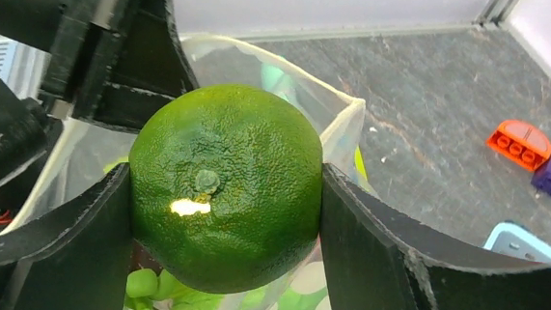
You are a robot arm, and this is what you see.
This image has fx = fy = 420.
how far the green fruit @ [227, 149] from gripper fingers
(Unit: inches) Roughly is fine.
My estimate: 1 inch.

